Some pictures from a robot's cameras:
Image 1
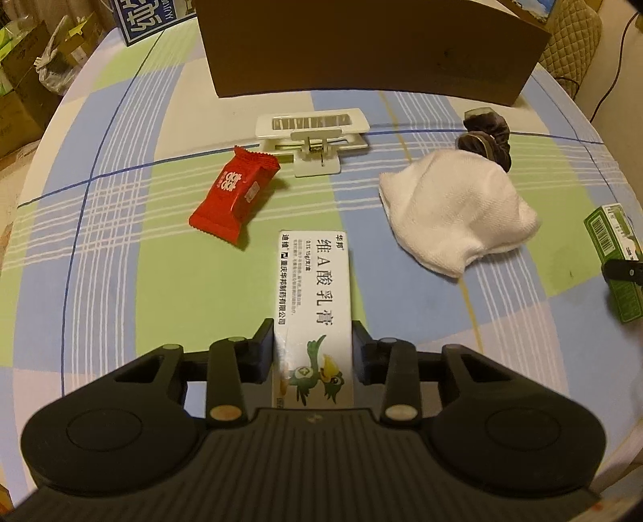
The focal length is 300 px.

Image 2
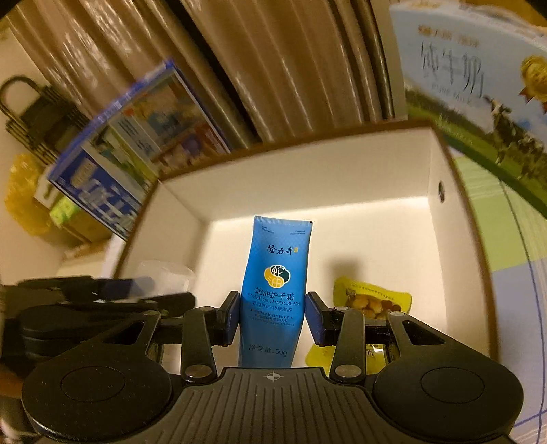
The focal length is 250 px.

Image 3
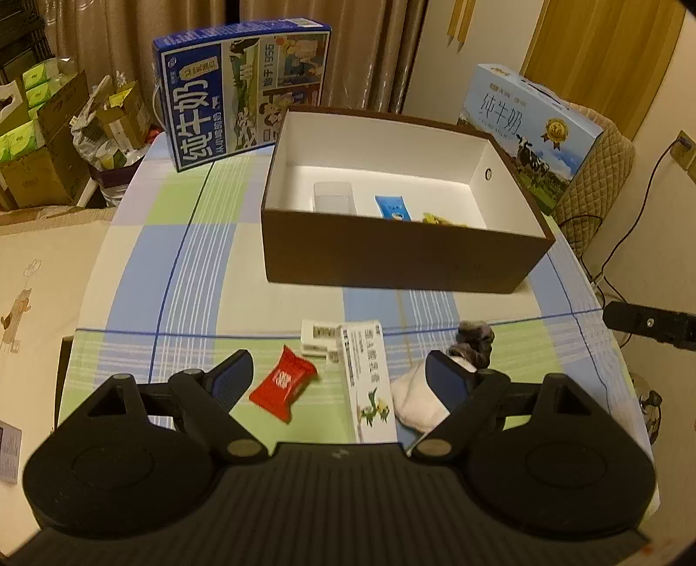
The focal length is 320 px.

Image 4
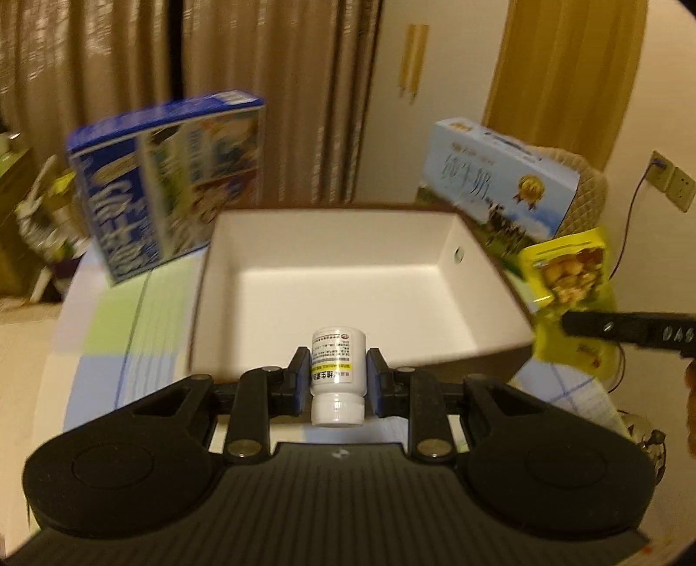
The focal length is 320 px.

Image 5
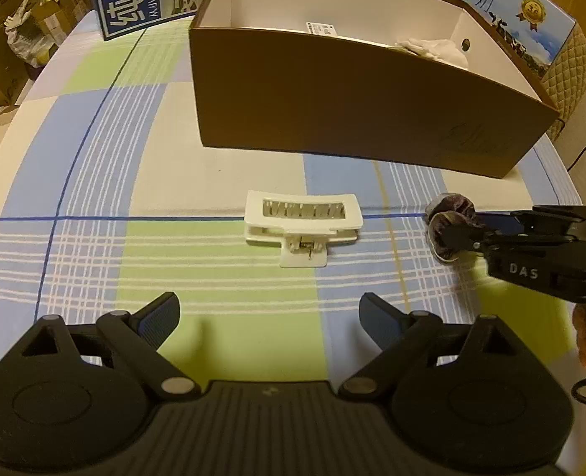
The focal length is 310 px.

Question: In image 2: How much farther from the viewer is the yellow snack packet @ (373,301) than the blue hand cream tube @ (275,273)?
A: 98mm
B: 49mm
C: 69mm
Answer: A

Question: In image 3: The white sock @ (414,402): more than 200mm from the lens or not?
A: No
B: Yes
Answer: B

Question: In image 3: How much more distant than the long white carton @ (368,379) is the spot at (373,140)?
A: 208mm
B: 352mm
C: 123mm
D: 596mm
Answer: A

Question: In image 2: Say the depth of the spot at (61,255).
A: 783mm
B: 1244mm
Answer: B

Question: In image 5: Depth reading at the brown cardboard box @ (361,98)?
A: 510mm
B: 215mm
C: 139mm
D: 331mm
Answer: B

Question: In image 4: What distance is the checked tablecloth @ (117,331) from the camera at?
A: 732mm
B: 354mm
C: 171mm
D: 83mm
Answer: B

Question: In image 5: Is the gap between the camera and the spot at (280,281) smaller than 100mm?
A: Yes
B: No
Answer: B

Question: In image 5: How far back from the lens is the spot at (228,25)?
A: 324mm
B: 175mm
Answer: A

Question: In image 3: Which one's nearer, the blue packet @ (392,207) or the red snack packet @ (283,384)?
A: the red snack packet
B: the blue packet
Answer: A

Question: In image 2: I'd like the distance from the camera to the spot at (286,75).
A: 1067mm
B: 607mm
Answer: A

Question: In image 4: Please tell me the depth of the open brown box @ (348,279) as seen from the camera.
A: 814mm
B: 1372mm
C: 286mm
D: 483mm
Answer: D

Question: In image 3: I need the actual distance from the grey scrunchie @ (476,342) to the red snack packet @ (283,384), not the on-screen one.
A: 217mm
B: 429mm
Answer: A

